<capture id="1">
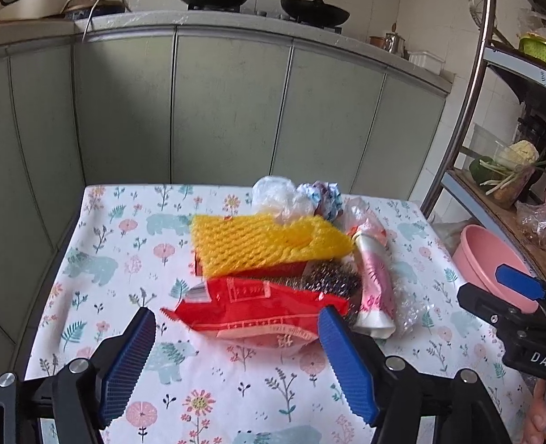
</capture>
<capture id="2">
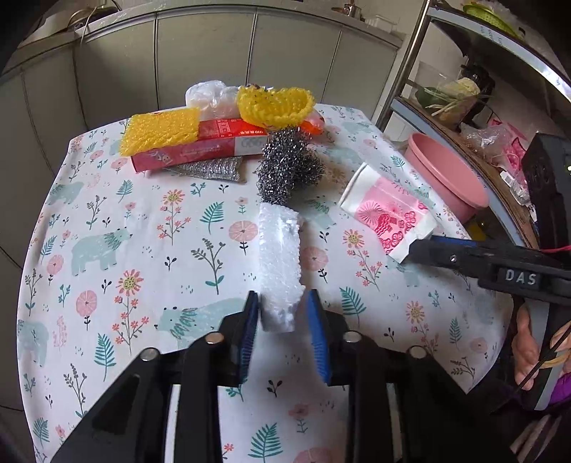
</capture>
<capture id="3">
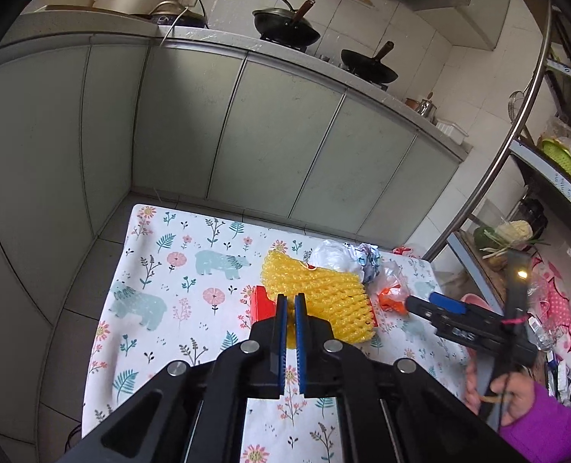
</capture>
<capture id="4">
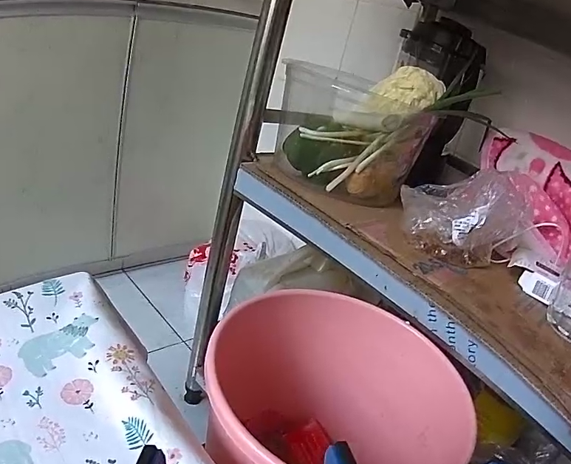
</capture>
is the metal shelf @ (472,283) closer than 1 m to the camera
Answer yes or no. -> yes
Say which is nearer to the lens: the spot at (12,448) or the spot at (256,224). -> the spot at (12,448)
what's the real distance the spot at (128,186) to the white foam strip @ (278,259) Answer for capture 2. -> 0.17 m
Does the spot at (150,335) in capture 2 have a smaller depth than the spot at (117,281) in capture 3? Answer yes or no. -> yes
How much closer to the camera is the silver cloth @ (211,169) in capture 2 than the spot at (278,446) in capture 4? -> 0.27 m
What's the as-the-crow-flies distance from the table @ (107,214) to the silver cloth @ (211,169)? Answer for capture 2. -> 0.11 m
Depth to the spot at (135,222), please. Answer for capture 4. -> 1.17 m
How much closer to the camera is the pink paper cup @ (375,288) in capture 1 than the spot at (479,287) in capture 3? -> 0.29 m
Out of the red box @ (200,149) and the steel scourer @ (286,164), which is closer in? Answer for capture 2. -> the steel scourer
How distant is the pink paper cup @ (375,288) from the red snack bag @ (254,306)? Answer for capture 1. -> 0.10 m
